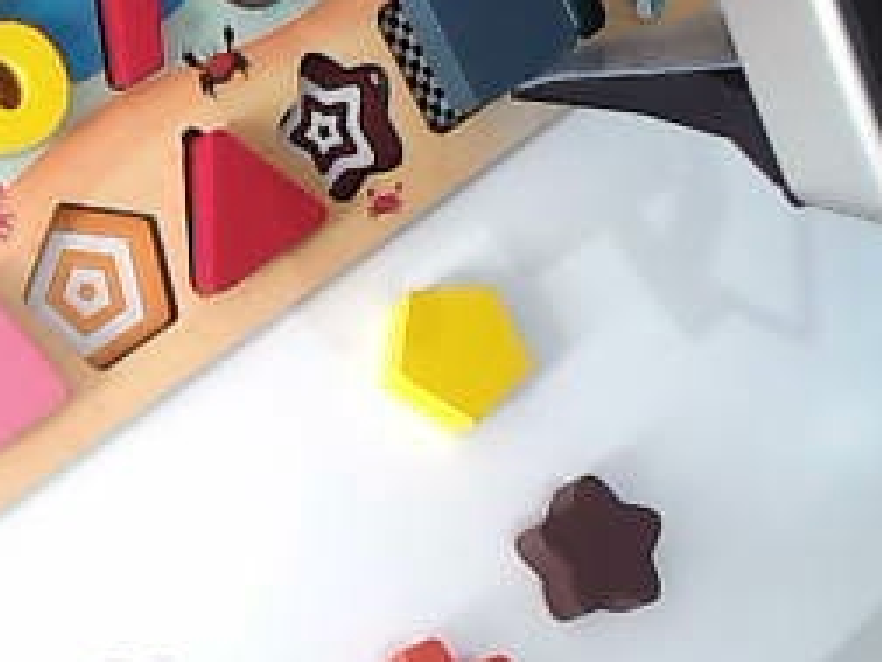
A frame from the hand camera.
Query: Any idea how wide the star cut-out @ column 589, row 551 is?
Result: Close to 0.033 m.
